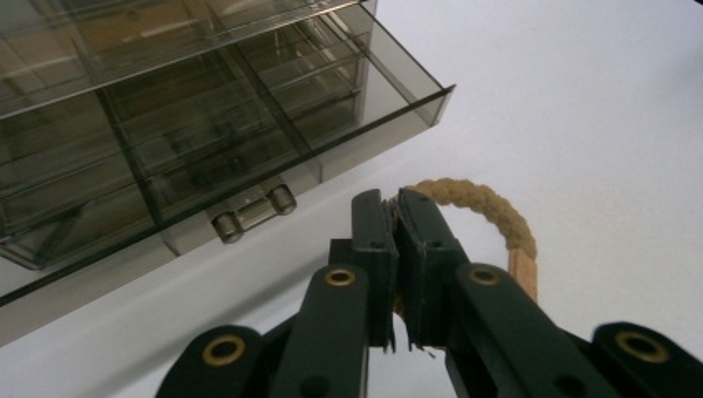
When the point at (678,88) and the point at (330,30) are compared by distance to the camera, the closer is the point at (330,30).
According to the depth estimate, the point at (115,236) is 22.5 cm from the camera.
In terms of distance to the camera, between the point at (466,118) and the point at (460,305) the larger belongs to the point at (466,118).
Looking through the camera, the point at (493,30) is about 36.8 cm away.
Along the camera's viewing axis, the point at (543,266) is 23.9 cm out.
